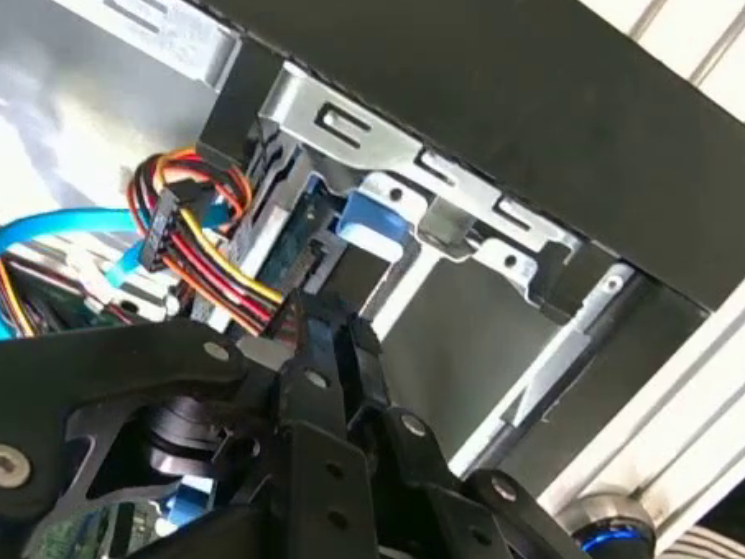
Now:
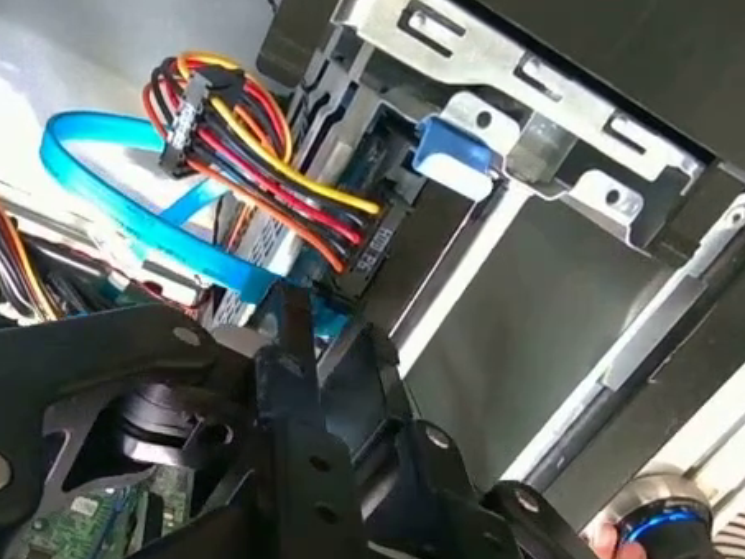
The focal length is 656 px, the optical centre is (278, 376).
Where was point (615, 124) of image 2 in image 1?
[503, 205]
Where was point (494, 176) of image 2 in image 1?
[406, 242]
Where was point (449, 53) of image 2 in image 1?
[358, 145]
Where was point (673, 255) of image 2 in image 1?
[557, 314]
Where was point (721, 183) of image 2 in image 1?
[595, 256]
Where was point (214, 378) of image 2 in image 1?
moved
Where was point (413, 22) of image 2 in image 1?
[327, 119]
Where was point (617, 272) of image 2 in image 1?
[527, 320]
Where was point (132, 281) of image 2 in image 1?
[107, 304]
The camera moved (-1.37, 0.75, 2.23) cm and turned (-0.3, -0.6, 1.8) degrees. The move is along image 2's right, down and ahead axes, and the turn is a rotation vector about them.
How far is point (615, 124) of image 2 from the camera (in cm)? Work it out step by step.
Match in image 1: (503, 205)
Lens distortion: small
Corrected for the turn = (503, 205) rotated by (0.3, 0.6, -1.8) degrees = (505, 194)
Disparity in x = 505 - 615 = -110 px
Pixels from centre = 505 - 278 = 227 px
Depth = (focal length × move right - pixels from centre × move ahead) / disparity = (656 × (-1.37) - 227 × 2.23) / (-110) = (-898.72 - 506.21) / (-110) = -1404.93 / (-110) = 12.8 cm
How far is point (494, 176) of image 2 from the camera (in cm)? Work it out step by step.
Match in image 1: (406, 242)
Lens distortion: small
Corrected for the turn = (406, 242) rotated by (0.3, 0.6, -1.8) degrees = (409, 234)
Disparity in x = 409 - 494 = -85 px
Pixels from centre = 409 - 278 = 131 px
Depth = (focal length × move right - pixels from centre × move ahead) / disparity = (656 × (-1.37) - 131 × 2.23) / (-85) = (-898.72 - 292.13) / (-85) = -1190.85 / (-85) = 14.0 cm
